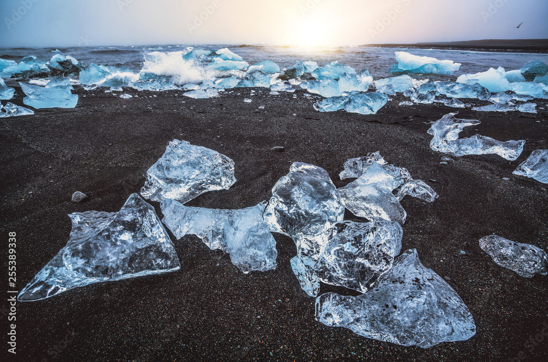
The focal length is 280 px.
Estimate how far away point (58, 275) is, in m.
0.894
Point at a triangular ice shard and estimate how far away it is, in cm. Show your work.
Position in the image: (106, 250)
Endpoints: (17, 296), (163, 227)
Apparent span = √((163 - 17)² + (296 - 227)²) = 161 px
True span ≈ 54.0 cm
Distance from the camera = focal length · true span / apparent span = 280 · 54.0 / 161 = 93.9 cm
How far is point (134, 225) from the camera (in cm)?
97.0
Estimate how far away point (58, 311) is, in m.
0.844
